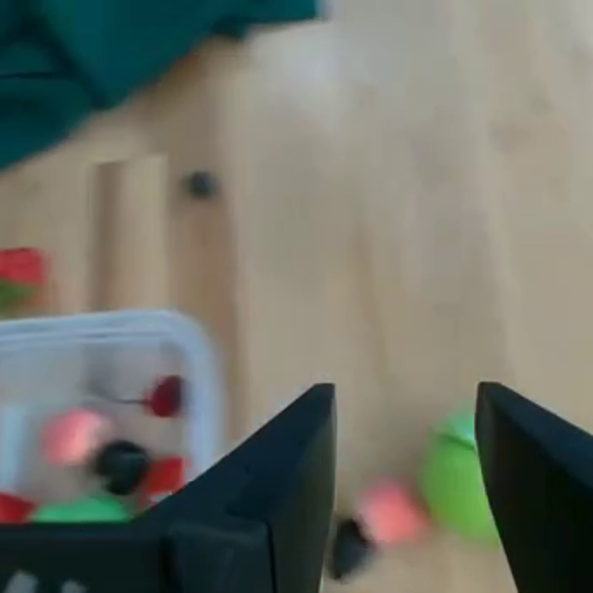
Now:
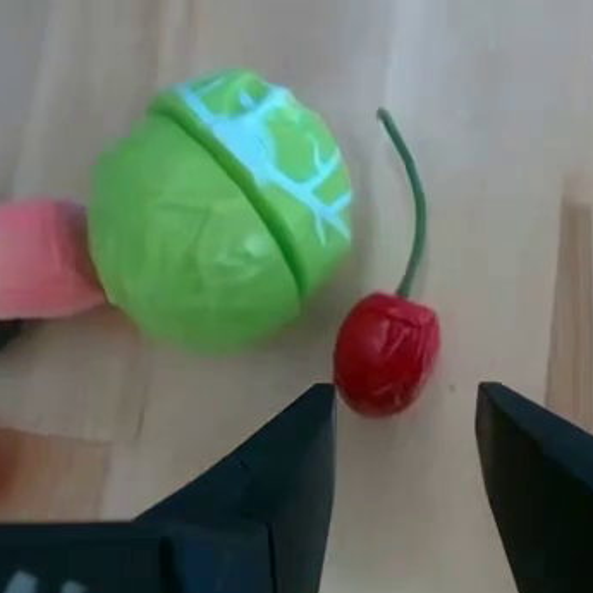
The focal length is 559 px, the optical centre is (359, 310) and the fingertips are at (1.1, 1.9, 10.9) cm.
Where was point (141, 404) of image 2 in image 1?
[446, 571]
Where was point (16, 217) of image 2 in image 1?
[389, 497]
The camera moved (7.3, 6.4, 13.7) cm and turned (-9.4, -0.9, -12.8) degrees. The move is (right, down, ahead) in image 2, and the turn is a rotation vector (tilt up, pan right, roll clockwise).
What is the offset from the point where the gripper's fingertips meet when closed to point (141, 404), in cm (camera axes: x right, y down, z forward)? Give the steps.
In image 1: (446, 571)
Lens distortion: small
Without the rotation = (446, 571) rotated by (9.4, 0.9, 12.8) degrees = (403, 480)
Parallax in x = 403 - 141 = 262 px
Pixels from centre = 403 - 359 = 44 px
Depth = (focal length * move right - pixels from centre * move ahead) / parallax = (559 * 7.3 - 44 * 13.7) / 262 = (4080.7 - 602.8) / 262 = 3477.9 / 262 = 13.3 cm
Right of the camera = (x - centre x) * depth / focal length = (141 - 359) * 13.3 / 559 = -5.2 cm
Down from the camera = (y - centre y) * depth / focal length = (404 - 310) * 13.3 / 559 = 2.2 cm
From the fingertips = (right, down, depth) - fingertips = (-5.2, 2.2, 13.3) - (1.1, 1.9, 10.9) = (-6.3, 0.3, 2.4) cm
Between the fingers? no
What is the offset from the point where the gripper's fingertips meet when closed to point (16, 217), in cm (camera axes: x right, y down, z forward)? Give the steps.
In image 1: (389, 497)
Lens distortion: small
Without the rotation = (389, 497) rotated by (9.4, 0.9, 12.8) degrees = (366, 403)
Parallax in x = 366 - 16 = 350 px
Pixels from centre = 366 - 359 = 7 px
Depth = (focal length * move right - pixels from centre * move ahead) / parallax = (559 * 7.3 - 7 * 13.7) / 350 = (4080.7 - 95.9) / 350 = 3984.8 / 350 = 11.4 cm
Right of the camera = (x - centre x) * depth / focal length = (16 - 359) * 11.4 / 559 = -7.0 cm
Down from the camera = (y - centre y) * depth / focal length = (217 - 310) * 11.4 / 559 = -1.9 cm
From the fingertips = (right, down, depth) - fingertips = (-7.0, -1.9, 11.4) - (1.1, 1.9, 10.9) = (-8.1, -3.8, 0.5) cm
Between the fingers? no
